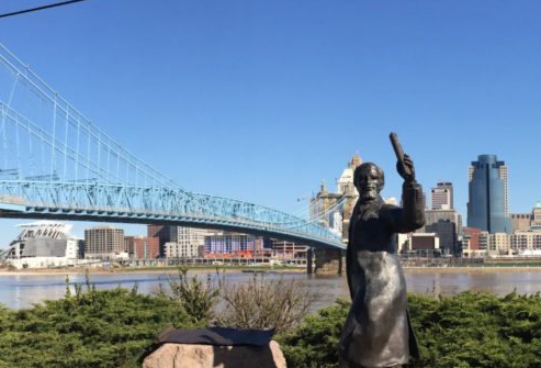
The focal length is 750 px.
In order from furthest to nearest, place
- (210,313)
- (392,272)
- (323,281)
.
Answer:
(323,281) > (210,313) > (392,272)

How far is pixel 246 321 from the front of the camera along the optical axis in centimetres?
1095

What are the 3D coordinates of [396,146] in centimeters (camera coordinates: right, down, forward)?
(90, -26, 525)

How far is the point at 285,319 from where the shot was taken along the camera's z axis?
35.7 feet

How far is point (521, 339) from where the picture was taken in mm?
5835

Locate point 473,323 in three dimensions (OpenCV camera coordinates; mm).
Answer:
(1726, 1187, 6232)

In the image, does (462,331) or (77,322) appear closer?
(462,331)

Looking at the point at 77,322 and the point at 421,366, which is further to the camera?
the point at 77,322

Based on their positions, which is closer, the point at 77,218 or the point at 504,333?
the point at 504,333

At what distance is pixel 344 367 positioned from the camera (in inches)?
225

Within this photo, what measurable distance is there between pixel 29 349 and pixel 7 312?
105cm

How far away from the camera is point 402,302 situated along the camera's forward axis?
5688 millimetres

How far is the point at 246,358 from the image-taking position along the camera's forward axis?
7307 mm

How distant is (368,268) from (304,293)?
7070 millimetres

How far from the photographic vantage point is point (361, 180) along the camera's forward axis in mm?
6034

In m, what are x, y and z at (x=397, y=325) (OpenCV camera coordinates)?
(0.97, 1.08, 5.64)

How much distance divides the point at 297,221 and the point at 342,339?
73732 millimetres

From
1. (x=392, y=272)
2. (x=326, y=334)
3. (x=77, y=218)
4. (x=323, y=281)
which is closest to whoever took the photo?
(x=392, y=272)

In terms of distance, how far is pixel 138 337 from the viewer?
785 cm

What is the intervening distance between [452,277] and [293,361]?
6835 cm

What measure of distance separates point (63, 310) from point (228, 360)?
220 centimetres

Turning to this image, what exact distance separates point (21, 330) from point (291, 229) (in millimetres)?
61600

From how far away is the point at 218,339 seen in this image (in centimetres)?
734
